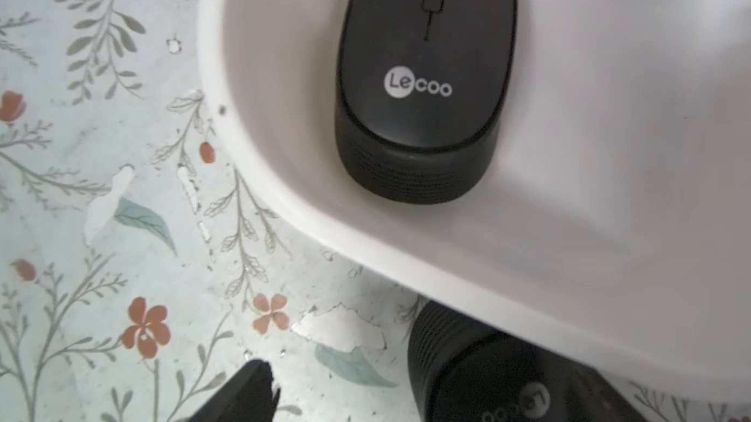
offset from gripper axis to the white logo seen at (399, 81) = Left: 1cm, then up: 6cm
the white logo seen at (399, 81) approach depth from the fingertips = 5cm
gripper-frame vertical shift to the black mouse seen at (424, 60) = Up: 7cm
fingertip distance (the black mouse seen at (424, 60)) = 9cm
